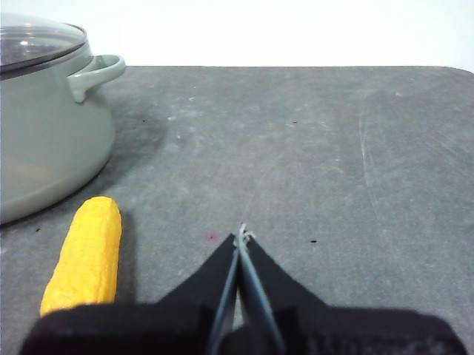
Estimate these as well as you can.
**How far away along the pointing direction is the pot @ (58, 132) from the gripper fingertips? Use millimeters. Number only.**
167

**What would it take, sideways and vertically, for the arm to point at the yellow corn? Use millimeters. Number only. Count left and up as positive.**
[98, -60]

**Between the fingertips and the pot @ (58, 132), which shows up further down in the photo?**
The fingertips

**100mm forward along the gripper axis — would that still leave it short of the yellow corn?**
No

